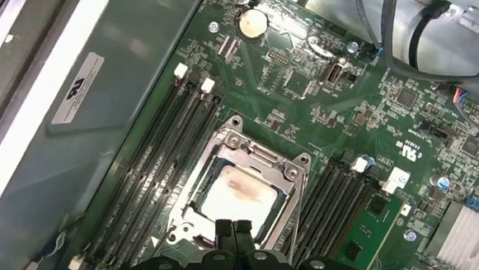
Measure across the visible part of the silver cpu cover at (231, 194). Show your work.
Real size ≈ 7.5 cm
Edges: (192, 173), (286, 225)
Apparent size = √((286 - 192)² + (225 - 173)²) = 107 px
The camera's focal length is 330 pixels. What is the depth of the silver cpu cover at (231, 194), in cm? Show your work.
Distance from the camera = focal length · real size / apparent size = 330 · 7.5 / 107 = 23.1 cm
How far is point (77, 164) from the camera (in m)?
0.172
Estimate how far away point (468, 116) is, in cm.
23.4
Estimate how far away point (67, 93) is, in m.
0.118
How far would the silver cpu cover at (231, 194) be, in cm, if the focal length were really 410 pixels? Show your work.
Distance from the camera = focal length · real size / apparent size = 410 · 7.5 / 107 = 28.7 cm
